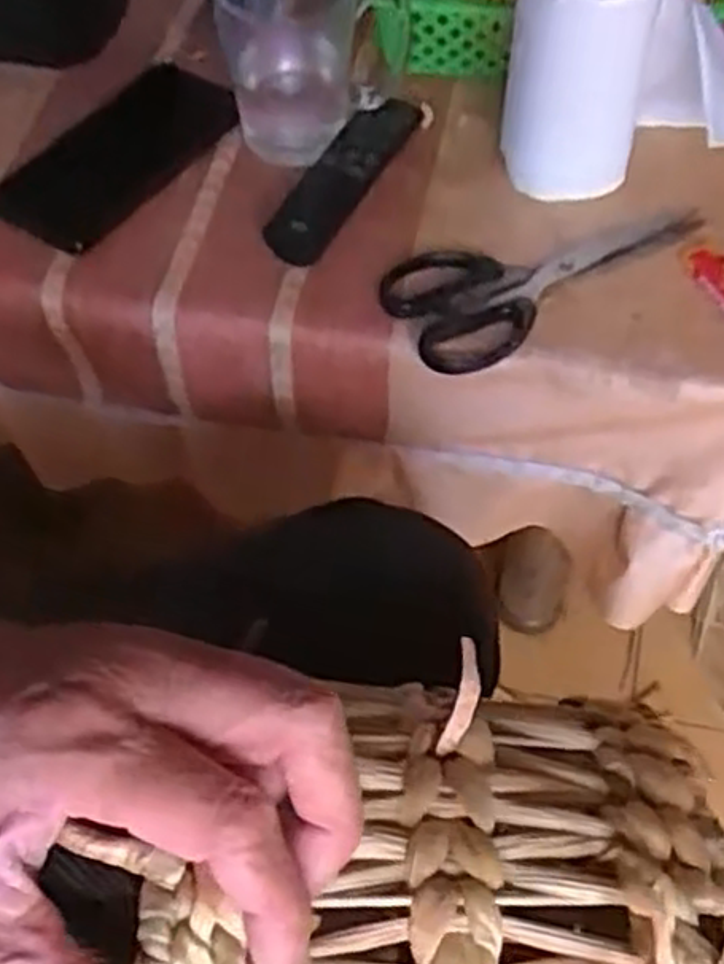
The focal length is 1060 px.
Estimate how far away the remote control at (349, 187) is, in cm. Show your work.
Opposite edges: (404, 99), (278, 260)
Actual span across the view ≈ 12.2 cm
Apparent span = √((404 - 278)² + (260 - 99)²) = 204 px
Distance from the camera = focal length × actual span / apparent span = 1060 × 12.2 / 204 = 63.4 cm
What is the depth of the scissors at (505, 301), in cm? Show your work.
Opposite edges: (380, 281), (701, 230)
Actual span across the view ≈ 18.7 cm
Apparent span = √((701 - 380)² + (281 - 230)²) = 325 px
Distance from the camera = focal length × actual span / apparent span = 1060 × 18.7 / 325 = 61.0 cm
